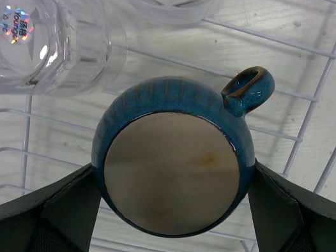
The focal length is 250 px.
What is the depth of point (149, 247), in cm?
23.0
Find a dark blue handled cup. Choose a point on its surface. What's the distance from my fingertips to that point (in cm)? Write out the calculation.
Where the fingertips would meet: at (173, 179), depth ≈ 14.8 cm
Dark blue handled cup: at (170, 169), depth ≈ 10.6 cm
Ahead = object depth - fingertip depth = 10.6 - 14.8 = -4.2 cm
Right of the fingertips ≈ 0.1 cm
Down from the fingertips ≈ -1.1 cm
Straight-line distance = √(ahead² + right² + down²) = √((-4.2)² + 0.1² + (-1.1)²) = 4.3 cm
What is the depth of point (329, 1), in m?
0.16
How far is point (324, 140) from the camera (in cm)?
19.3
